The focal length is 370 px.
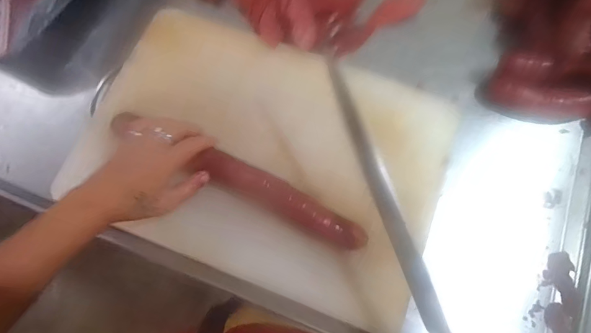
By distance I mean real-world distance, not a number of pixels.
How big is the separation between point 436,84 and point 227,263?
36.7cm

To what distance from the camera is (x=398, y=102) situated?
480 mm

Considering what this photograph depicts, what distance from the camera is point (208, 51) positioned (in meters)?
0.506

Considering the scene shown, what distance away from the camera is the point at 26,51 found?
514 millimetres

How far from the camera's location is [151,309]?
1.395ft

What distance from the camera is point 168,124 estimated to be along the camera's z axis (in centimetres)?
41.7

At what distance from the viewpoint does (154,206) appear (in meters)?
0.390

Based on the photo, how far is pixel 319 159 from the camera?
18.04 inches

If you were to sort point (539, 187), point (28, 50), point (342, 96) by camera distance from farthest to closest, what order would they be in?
1. point (28, 50)
2. point (539, 187)
3. point (342, 96)

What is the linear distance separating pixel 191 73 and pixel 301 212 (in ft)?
0.808

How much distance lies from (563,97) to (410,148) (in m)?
0.203

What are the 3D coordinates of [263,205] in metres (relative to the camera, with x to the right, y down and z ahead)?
(-0.037, 0.045, 0.442)

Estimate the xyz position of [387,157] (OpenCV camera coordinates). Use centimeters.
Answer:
(11.5, -1.2, 45.5)

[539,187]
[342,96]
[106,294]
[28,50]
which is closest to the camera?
[342,96]

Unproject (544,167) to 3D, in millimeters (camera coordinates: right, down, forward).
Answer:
(327, 0, 476)

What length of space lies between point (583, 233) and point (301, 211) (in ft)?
1.126

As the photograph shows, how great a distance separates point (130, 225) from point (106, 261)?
0.044m

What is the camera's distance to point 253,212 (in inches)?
17.48

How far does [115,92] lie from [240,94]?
6.72 inches

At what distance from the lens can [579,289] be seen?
1.372ft

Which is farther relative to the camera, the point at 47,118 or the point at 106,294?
the point at 47,118

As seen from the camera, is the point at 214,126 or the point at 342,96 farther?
the point at 214,126
